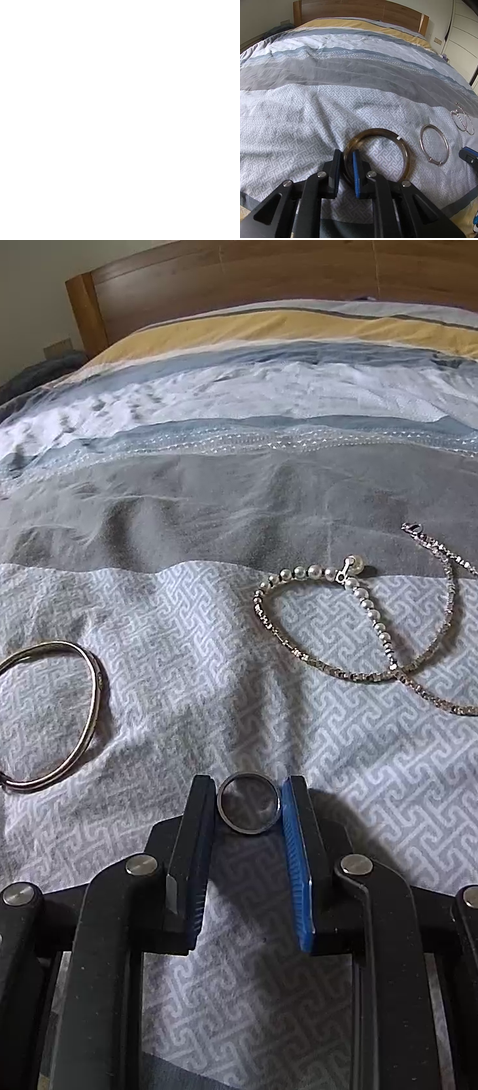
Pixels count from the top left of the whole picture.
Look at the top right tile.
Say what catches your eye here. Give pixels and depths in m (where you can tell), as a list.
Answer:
- thick amber bangle (375, 130)
- patterned bedspread (284, 119): 0.120 m

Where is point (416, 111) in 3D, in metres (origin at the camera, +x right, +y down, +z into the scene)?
(0.096, -0.014, 0.169)

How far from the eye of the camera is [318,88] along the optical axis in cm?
16.4

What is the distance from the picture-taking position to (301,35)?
540mm

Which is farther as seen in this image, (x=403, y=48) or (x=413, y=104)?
(x=403, y=48)

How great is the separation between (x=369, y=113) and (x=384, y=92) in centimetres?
5.4

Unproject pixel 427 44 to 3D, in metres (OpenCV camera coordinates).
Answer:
(0.813, -0.854, 0.897)

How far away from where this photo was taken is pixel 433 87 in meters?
0.248

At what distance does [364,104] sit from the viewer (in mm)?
156

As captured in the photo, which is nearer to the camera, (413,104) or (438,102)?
(413,104)

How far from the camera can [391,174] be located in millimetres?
102

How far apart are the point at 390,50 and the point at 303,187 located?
535 millimetres

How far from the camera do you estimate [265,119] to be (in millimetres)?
115

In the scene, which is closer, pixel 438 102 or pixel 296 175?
pixel 296 175

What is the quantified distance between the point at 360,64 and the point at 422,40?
1.255 metres

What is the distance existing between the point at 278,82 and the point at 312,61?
107 millimetres

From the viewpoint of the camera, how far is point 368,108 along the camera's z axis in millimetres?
153

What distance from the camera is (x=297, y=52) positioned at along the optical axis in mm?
286
